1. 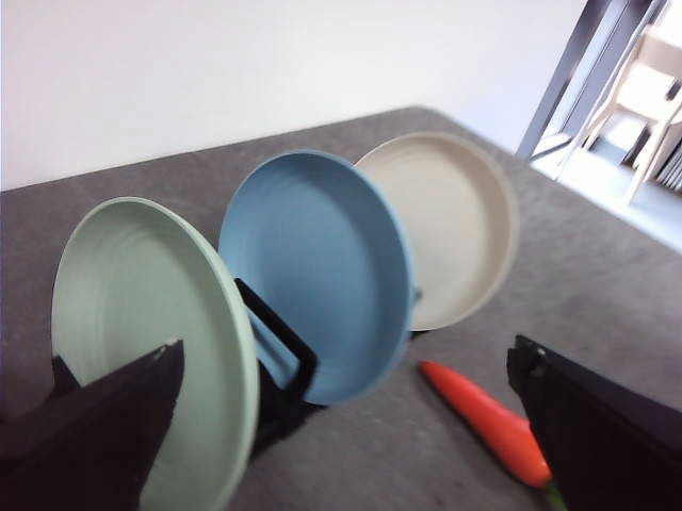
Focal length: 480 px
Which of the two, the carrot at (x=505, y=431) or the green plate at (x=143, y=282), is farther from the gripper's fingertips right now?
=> The carrot.
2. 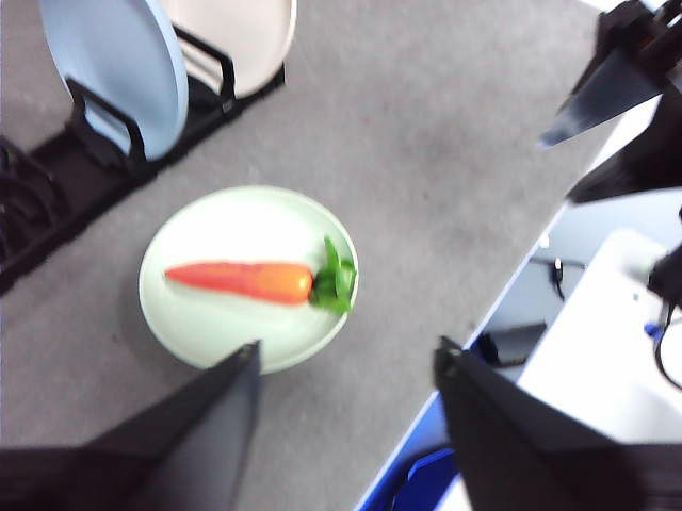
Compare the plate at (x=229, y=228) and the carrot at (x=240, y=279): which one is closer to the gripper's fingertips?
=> The carrot.
